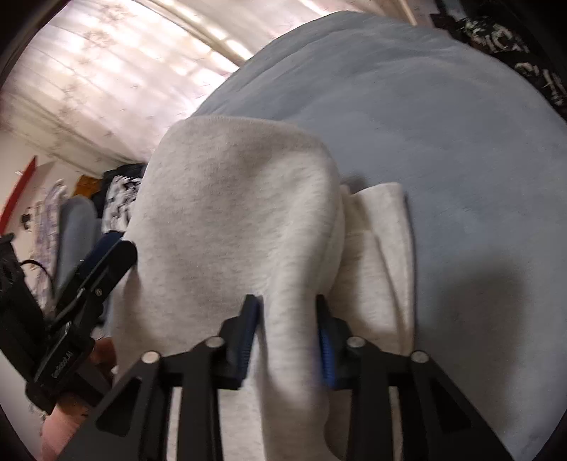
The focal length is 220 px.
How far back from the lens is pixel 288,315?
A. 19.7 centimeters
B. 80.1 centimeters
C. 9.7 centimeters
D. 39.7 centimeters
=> C
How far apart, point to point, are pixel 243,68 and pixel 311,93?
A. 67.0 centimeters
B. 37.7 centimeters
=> A
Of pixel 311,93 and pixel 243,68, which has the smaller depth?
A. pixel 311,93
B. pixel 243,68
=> A
